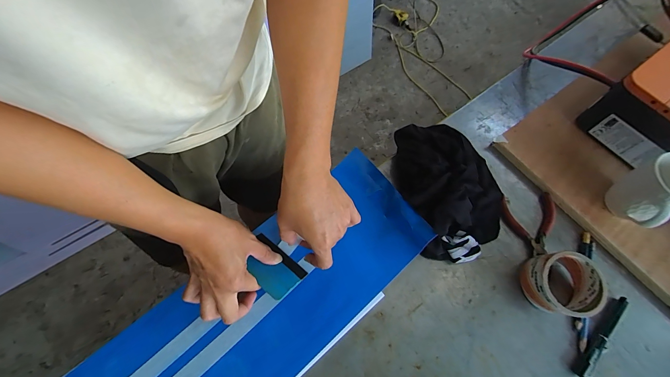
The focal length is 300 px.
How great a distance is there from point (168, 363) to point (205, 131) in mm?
317

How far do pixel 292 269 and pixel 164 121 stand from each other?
0.856 feet

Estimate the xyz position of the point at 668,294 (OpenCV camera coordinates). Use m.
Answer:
(0.488, 0.156, 0.438)

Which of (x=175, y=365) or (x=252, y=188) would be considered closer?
(x=175, y=365)

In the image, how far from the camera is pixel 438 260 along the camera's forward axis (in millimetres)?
466

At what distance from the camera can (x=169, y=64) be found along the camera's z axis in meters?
0.272

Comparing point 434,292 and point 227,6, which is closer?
point 227,6

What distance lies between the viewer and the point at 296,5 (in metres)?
0.289

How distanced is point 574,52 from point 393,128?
2.677 feet

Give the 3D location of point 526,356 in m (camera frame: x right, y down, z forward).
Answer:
(0.266, 0.234, 0.417)

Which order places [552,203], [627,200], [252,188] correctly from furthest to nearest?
[252,188] → [552,203] → [627,200]

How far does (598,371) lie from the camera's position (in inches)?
16.17

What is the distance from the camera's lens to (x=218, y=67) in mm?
305

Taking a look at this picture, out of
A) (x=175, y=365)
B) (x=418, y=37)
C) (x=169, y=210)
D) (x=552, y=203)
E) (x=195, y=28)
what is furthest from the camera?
(x=418, y=37)

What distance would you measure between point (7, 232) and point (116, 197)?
3.877 ft

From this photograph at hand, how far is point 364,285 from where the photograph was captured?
448 millimetres

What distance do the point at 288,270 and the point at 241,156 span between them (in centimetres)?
22.6

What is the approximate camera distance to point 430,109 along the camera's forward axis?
1.519 m

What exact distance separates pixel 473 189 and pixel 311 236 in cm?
27.0

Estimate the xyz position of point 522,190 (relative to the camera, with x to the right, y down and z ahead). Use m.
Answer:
(0.329, 0.003, 0.526)

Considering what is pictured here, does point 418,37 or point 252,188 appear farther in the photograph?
point 418,37

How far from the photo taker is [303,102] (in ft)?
1.057

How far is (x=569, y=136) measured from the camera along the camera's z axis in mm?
554
